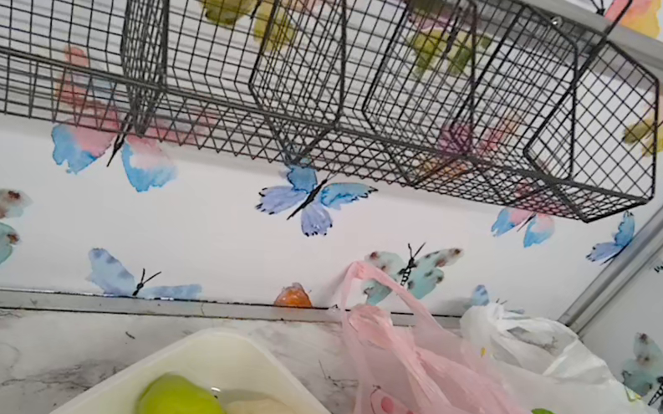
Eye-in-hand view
<question>the depth at the point at <635, 314>? Measure in centimetres. Leave out the unit.</question>
<answer>92.2</answer>
<question>How far from the camera would you say the point at <89, 142> is? Measure in centimetres. Leave out the unit.</question>
<answer>49.3</answer>
<question>What's the camera depth reading for the point at <7, 384>? Measure in centimetres. Leave out the unit.</question>
<answer>45.6</answer>
